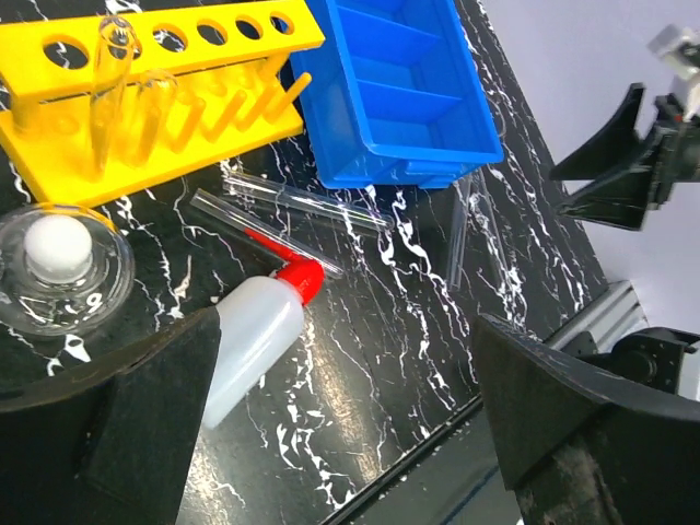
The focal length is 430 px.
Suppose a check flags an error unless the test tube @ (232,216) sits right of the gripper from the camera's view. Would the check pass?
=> no
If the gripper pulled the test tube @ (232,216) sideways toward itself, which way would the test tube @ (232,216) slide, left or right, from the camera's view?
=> right
